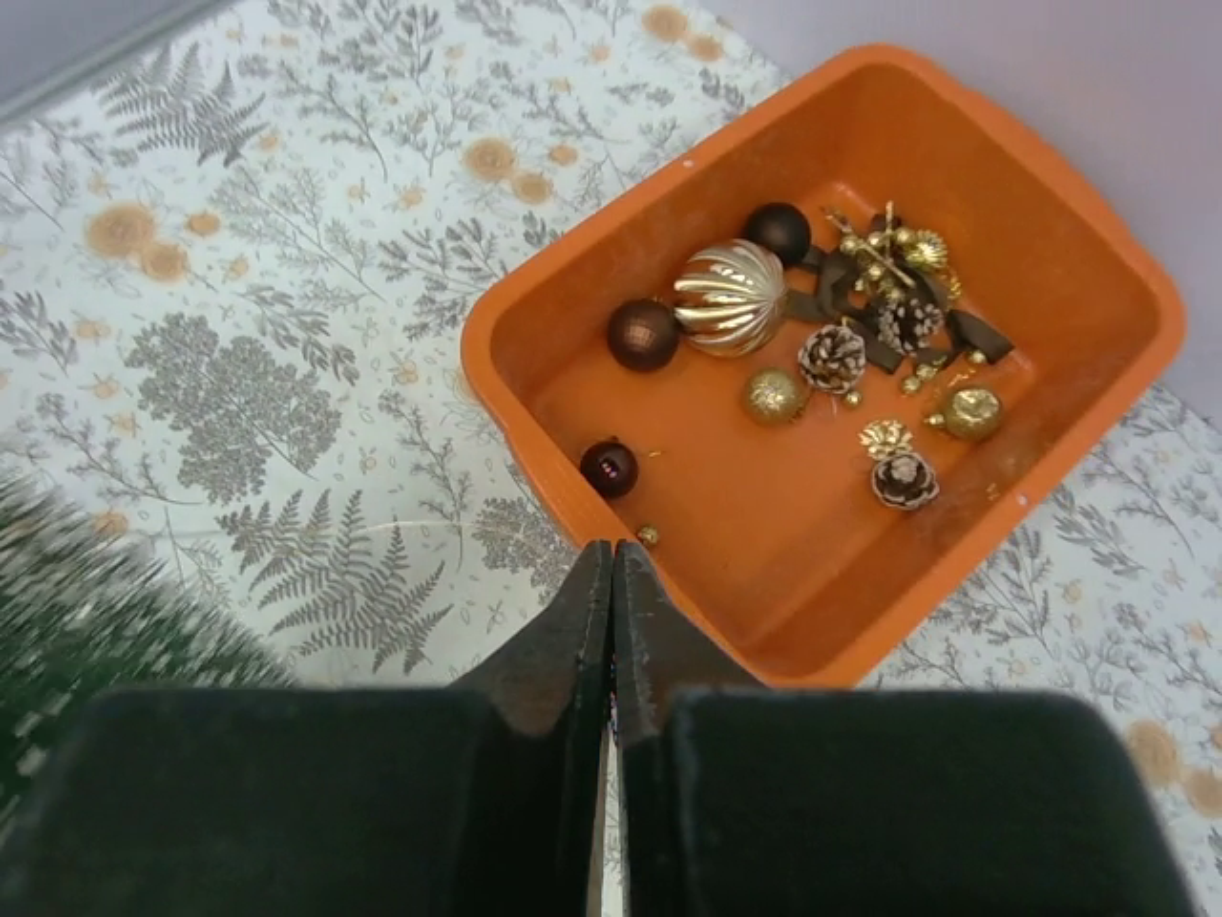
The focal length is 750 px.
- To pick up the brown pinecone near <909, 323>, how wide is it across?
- 42 mm
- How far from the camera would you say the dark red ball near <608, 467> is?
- 458 mm
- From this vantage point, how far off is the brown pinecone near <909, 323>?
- 514 mm
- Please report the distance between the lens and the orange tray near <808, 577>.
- 483 mm
